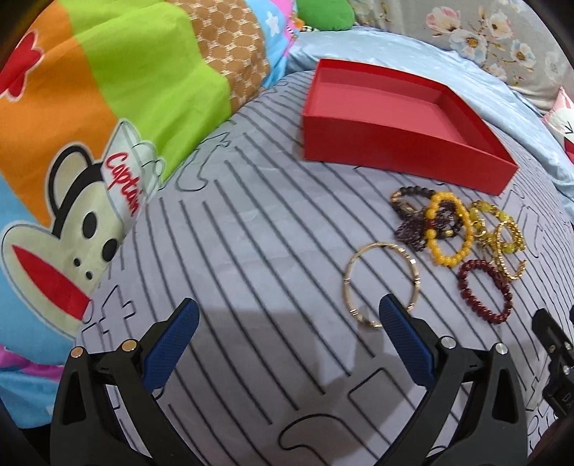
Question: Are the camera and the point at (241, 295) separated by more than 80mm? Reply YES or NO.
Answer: YES

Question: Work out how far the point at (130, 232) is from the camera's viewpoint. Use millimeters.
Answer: 174mm.

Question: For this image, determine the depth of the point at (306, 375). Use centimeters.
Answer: It's about 11.1cm away.

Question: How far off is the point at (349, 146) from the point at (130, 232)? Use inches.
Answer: It comes to 8.7in.

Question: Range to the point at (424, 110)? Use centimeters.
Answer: I'd estimate 27.1cm.

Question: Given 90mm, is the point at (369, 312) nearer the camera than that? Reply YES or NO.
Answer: NO

